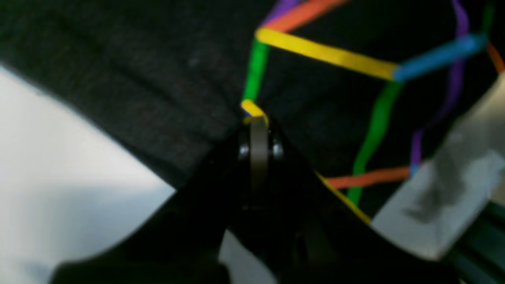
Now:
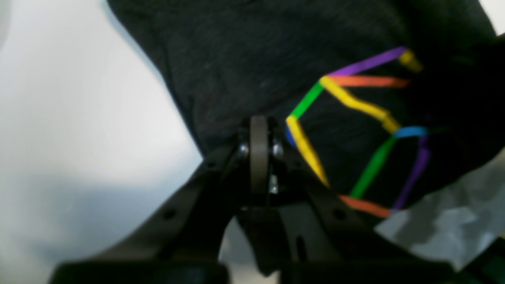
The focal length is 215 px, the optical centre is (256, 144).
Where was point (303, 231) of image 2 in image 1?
on the gripper
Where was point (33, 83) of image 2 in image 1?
out of view
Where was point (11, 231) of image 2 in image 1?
out of view
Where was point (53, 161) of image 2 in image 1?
out of view
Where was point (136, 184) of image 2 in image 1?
[22, 258]
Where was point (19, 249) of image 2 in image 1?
out of view
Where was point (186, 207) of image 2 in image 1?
on the gripper
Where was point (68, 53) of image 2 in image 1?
out of view
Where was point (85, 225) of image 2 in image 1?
out of view
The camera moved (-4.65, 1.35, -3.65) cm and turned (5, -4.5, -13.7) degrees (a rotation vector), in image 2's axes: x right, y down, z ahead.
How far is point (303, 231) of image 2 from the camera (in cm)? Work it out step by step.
Same point in image 1: it moves with the camera, so can't triangulate
Estimated depth ≈ 7.6 cm
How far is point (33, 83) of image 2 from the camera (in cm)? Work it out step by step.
Same point in image 1: out of view, so can't triangulate
Estimated depth ≈ 17.0 cm
